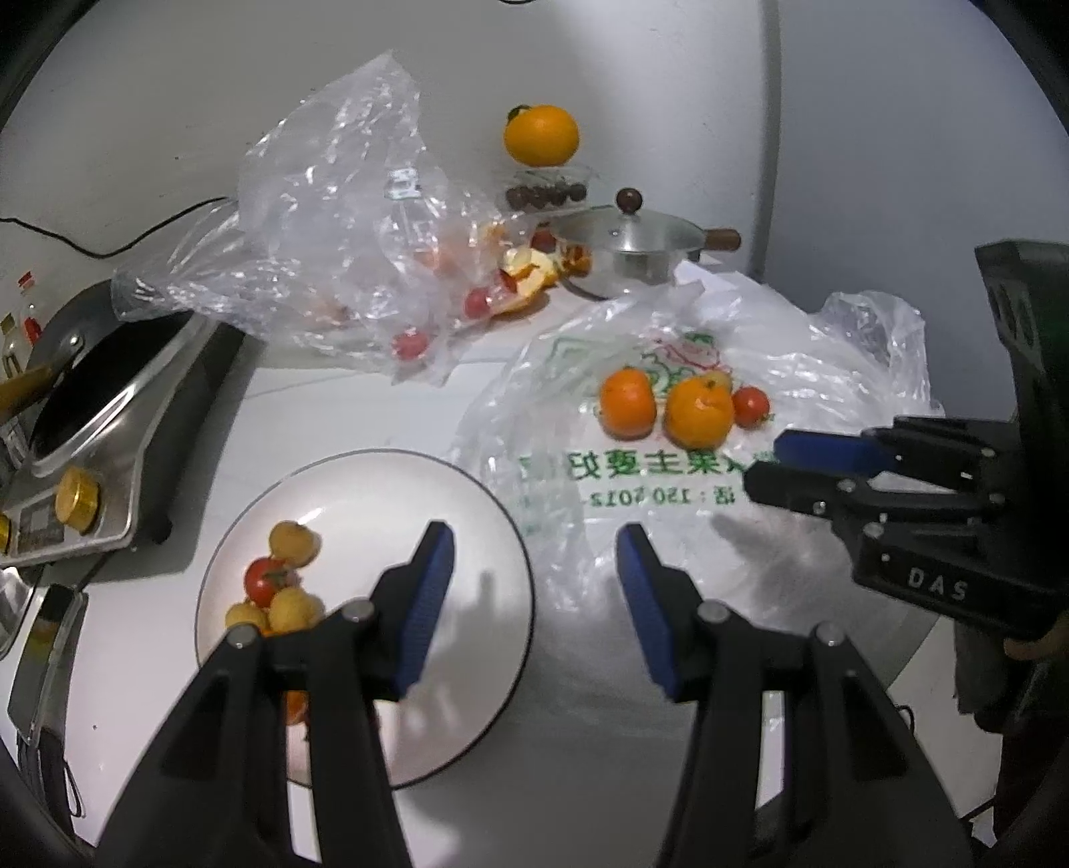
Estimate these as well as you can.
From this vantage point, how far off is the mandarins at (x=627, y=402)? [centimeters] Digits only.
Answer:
23.8
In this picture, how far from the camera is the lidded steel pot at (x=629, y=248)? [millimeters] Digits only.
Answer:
362
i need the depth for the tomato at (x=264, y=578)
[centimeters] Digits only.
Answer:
16.1
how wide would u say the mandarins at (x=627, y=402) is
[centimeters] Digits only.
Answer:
3.6
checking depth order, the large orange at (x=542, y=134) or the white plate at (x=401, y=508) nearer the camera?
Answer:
white plate
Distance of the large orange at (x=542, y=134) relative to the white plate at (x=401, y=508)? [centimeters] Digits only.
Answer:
45.6
